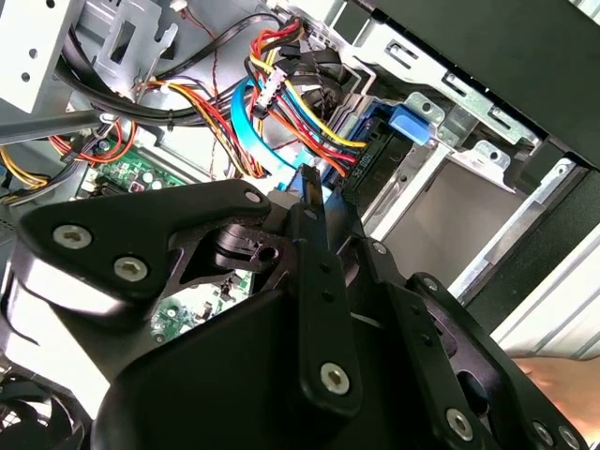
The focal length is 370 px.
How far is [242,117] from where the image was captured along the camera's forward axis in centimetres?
15.6

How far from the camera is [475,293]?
0.165 meters

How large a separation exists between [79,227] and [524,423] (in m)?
0.099

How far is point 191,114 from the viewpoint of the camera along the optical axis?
26.0 cm

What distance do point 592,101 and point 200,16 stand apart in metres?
0.267

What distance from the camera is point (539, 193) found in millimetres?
155

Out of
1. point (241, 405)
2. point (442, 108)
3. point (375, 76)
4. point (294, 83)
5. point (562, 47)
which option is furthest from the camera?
point (294, 83)

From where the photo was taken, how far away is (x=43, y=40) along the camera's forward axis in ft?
0.478

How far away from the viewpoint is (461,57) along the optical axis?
134 millimetres

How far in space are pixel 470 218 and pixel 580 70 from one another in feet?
0.342

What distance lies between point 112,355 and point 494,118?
15.0cm

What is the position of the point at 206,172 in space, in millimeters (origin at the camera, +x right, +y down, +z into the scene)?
(-81, -44, 327)

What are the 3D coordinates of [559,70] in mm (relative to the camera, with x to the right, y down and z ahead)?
(95, -56, 134)

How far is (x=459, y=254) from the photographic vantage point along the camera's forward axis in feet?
0.703

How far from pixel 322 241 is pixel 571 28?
0.117 m

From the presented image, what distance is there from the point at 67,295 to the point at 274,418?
41 millimetres

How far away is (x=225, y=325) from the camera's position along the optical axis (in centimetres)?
7.3

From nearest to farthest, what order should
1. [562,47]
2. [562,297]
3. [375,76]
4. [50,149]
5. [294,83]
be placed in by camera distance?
1. [562,47]
2. [375,76]
3. [294,83]
4. [50,149]
5. [562,297]

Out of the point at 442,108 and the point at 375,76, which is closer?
the point at 442,108

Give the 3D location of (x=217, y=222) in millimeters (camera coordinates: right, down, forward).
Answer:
(-21, 0, 96)

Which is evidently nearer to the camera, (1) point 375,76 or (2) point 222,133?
(1) point 375,76

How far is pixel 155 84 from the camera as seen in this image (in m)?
0.257

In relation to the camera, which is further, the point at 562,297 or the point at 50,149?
the point at 562,297
